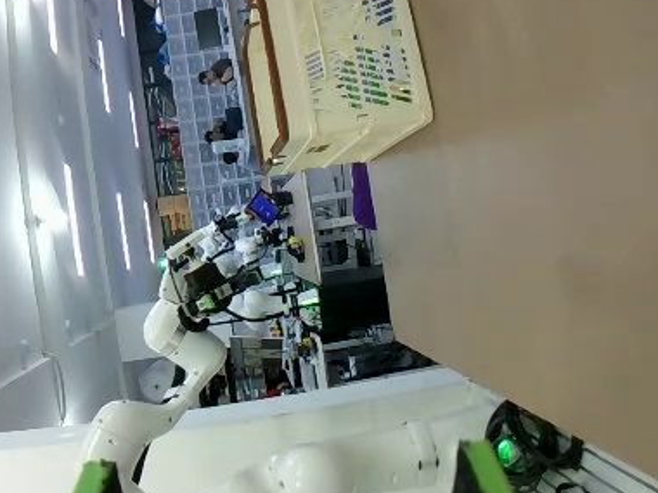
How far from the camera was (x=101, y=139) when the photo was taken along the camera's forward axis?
16.109 ft

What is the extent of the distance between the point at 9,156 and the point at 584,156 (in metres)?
3.539

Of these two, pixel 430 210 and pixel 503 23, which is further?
pixel 430 210

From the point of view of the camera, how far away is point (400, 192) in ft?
3.309

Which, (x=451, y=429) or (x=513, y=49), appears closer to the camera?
(x=513, y=49)

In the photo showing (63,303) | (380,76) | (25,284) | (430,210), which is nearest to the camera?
(380,76)

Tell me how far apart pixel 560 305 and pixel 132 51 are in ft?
18.742

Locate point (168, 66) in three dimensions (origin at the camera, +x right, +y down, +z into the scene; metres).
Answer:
(-1.440, -1.671, 5.448)

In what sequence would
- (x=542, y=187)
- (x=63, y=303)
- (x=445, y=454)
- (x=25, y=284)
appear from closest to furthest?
(x=542, y=187)
(x=445, y=454)
(x=25, y=284)
(x=63, y=303)

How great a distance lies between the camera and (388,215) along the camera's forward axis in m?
1.099

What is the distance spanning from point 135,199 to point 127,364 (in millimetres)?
1521

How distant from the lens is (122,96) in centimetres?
541.0

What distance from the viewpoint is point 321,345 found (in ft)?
11.214

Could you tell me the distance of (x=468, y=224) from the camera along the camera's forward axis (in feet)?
2.514

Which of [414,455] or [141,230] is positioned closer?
[414,455]

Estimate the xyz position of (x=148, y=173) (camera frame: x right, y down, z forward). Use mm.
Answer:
(-1636, -672, 5492)

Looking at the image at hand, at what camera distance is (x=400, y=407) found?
1.827 meters

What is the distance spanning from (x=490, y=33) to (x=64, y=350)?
3721 millimetres

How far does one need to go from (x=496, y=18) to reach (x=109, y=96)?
16.849 feet

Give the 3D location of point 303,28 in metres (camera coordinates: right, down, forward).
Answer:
(-0.027, -0.284, 0.779)

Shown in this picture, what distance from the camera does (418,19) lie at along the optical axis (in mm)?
795

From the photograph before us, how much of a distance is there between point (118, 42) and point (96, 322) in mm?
2695

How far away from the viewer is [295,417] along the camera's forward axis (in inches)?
70.57
